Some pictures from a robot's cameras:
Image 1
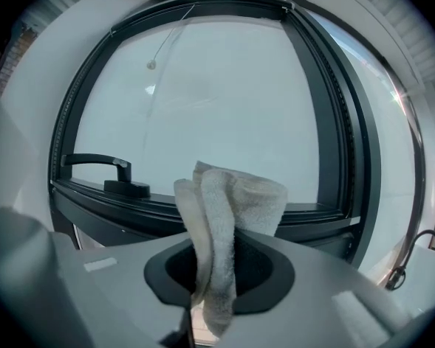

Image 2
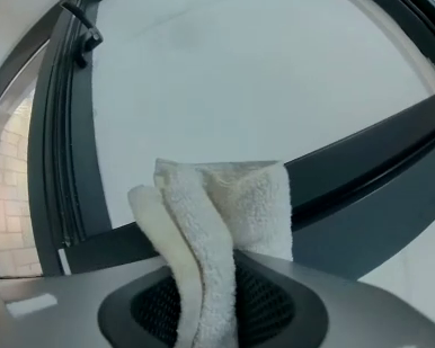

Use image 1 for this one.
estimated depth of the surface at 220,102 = 8.0 inches.
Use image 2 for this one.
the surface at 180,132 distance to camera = 9.0 inches.
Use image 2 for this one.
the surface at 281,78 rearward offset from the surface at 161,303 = 6.0 inches.
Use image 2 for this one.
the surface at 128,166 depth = 9.2 inches.
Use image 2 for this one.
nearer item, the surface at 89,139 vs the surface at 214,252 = The surface at 214,252.
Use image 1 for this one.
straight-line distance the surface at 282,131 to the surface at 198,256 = 9.5 inches.
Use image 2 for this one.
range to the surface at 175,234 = 3.4 inches.
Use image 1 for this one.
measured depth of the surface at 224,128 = 7.9 inches.
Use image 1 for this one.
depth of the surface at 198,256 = 3.3 inches.
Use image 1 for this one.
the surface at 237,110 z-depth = 7.9 inches.
